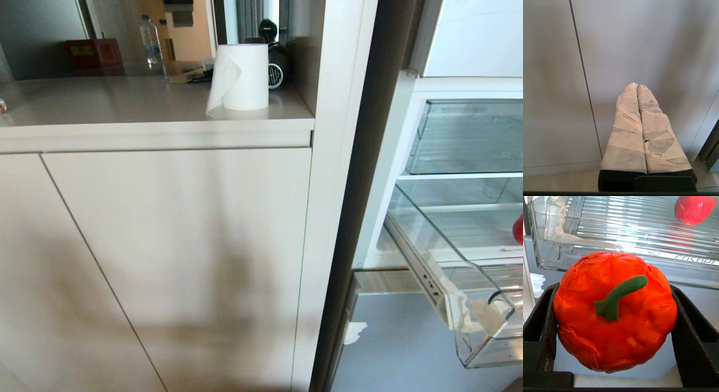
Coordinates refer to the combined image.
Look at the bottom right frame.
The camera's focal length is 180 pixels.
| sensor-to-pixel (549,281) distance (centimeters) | 50.4 |
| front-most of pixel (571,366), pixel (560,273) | pixel (560,273) |
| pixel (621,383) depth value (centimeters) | 97.9 |
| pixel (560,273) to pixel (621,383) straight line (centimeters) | 76.1 |
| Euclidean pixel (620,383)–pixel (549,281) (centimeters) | 74.3 |
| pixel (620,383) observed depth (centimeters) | 97.7 |
